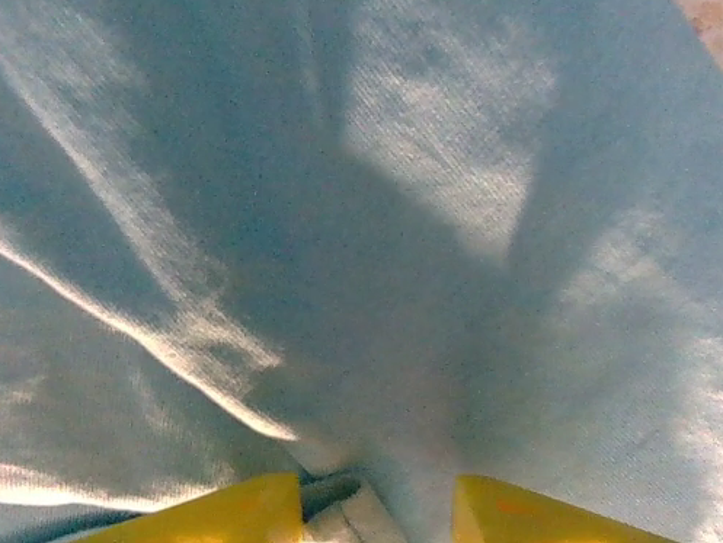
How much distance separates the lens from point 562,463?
4.25 inches

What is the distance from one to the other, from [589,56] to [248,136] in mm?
50

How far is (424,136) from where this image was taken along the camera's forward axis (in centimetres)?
8.3

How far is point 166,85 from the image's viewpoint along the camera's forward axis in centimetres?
8.1

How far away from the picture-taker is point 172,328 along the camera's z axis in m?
0.09

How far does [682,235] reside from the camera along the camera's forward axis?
9.2cm

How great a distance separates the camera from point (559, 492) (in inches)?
4.34

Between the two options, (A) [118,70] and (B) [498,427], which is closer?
(A) [118,70]

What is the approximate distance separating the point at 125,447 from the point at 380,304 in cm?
5.5

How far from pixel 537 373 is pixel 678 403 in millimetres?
31

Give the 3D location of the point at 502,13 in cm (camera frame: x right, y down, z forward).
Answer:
(1.9, -3.4, 7.7)

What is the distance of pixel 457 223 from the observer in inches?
3.49

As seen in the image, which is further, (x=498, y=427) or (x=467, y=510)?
(x=498, y=427)

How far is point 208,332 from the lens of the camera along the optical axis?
9.4 cm

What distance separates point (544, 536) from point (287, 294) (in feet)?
0.17

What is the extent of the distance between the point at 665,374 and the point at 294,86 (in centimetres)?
8.2

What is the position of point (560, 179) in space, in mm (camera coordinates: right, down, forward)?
(31, -14, 87)

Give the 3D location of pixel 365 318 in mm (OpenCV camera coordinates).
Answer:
(1, 8, 95)

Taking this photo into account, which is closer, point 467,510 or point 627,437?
point 467,510

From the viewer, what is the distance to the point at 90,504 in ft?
0.35

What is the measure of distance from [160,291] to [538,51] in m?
0.07
